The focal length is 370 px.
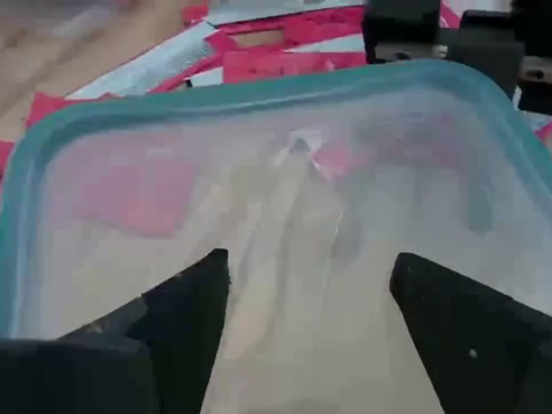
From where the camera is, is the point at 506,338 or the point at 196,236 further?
the point at 196,236

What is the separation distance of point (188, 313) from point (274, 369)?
0.295 ft

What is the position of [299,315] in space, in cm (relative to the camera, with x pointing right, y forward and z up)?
(1.0, 15.9, -4.6)

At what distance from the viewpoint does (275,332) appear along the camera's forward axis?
15.6cm

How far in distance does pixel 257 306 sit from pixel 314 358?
0.032 metres

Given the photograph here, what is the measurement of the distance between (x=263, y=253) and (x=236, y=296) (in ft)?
0.076

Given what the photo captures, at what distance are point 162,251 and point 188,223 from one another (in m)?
0.018

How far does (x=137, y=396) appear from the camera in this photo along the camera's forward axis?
55 mm

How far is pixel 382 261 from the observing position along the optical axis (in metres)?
0.165

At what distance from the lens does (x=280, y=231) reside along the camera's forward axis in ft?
0.574

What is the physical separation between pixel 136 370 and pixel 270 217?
0.414 feet

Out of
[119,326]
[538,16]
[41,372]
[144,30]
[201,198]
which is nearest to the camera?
[41,372]

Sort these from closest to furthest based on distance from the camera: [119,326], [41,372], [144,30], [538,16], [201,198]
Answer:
1. [41,372]
2. [119,326]
3. [538,16]
4. [201,198]
5. [144,30]

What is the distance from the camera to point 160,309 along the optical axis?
69 mm

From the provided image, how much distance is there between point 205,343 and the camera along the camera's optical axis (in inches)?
3.34

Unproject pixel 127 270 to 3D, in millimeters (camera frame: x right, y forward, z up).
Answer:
(-69, 172, -30)

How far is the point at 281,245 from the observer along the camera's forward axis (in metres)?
0.172

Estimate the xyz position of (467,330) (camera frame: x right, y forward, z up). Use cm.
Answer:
(4.0, 7.7, -2.6)

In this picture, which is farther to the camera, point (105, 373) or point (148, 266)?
point (148, 266)

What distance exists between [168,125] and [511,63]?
165mm

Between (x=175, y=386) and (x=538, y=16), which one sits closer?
(x=175, y=386)

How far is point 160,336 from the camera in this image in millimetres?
62

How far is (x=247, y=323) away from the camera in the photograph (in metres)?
0.156
